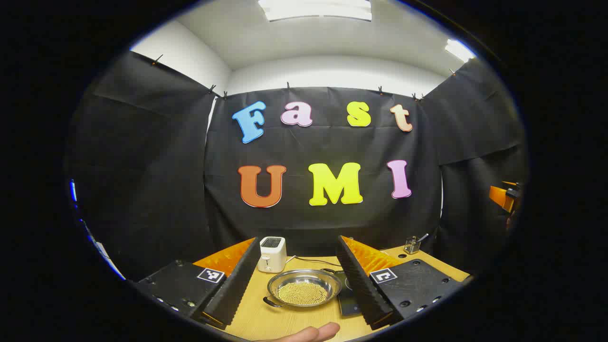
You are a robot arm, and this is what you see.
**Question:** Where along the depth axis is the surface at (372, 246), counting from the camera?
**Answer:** ~825 mm

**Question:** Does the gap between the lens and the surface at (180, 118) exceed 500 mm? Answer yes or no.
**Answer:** yes

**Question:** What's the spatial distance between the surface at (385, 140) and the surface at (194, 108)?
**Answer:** ~1492 mm

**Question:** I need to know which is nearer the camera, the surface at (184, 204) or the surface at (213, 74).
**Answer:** the surface at (184, 204)

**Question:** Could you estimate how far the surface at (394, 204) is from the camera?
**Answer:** ~861 mm

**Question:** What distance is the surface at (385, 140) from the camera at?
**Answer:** ~954 mm

